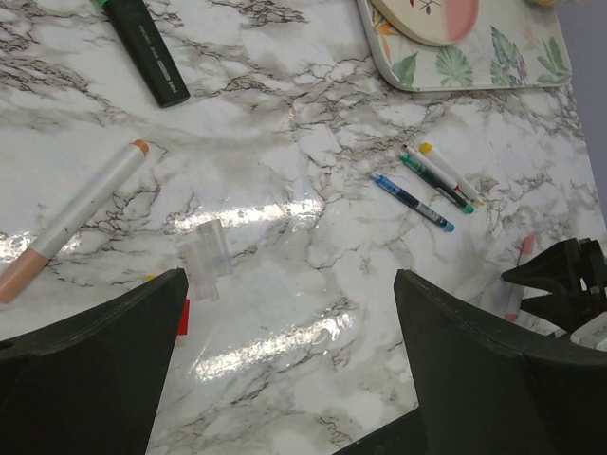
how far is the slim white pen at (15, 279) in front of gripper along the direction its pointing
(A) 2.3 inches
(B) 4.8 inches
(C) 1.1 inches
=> (C)
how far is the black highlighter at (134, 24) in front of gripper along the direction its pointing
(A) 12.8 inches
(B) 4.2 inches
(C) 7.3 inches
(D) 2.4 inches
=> (C)
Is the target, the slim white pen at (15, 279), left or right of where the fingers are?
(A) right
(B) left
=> (B)
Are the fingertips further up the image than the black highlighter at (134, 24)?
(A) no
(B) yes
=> (A)
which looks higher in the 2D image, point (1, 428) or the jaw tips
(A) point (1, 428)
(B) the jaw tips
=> (B)
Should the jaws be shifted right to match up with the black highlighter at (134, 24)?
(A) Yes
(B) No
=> (B)
